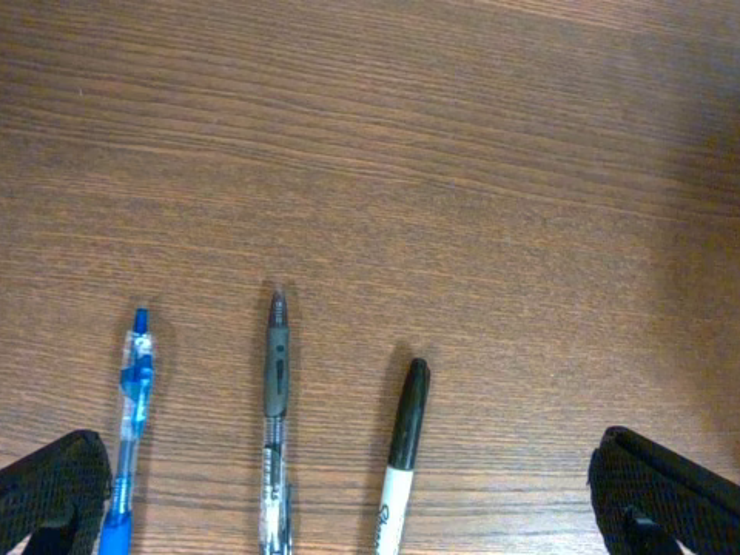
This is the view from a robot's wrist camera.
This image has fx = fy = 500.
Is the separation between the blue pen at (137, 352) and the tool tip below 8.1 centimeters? No
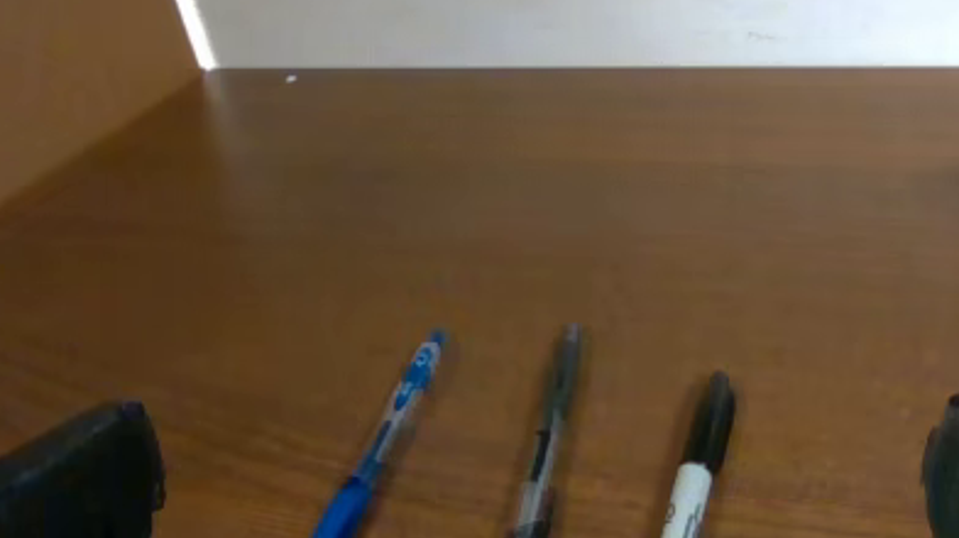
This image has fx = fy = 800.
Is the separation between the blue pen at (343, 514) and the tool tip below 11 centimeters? No
